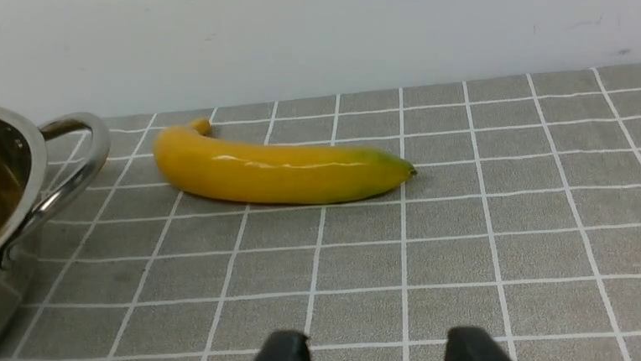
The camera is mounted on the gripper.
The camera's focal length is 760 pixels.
Query: The point at x=334, y=340 or the point at x=265, y=25: which one is farther away from the camera?
Result: The point at x=265, y=25.
Query: Please identify which of the point at x=263, y=66 and the point at x=295, y=356 is nearest the camera.
Result: The point at x=295, y=356.
Query: What's the distance to the point at x=637, y=113 from the camera position in meters?
Result: 0.481 metres.
Query: Depth to the point at x=473, y=113, please. Answer in meters.
Result: 0.515 metres.
Query: What's the camera depth reading for the point at x=421, y=201 in meters?
Result: 0.446 metres.
